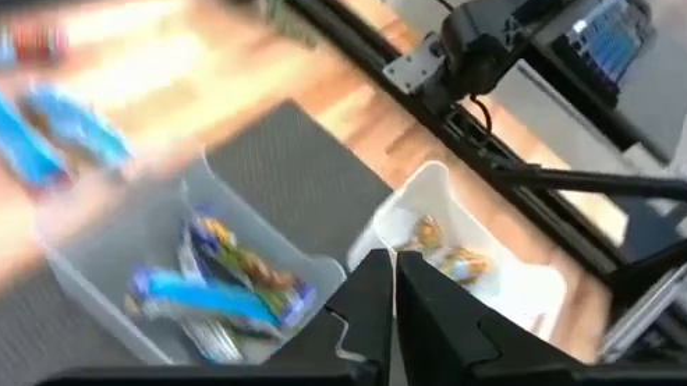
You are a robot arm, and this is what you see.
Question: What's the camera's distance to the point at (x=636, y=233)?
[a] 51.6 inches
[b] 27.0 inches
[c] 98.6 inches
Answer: b

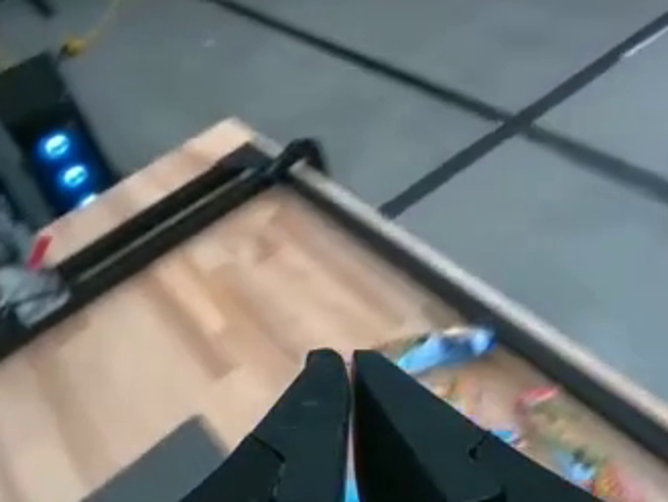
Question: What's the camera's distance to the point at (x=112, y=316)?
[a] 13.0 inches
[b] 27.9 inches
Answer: b

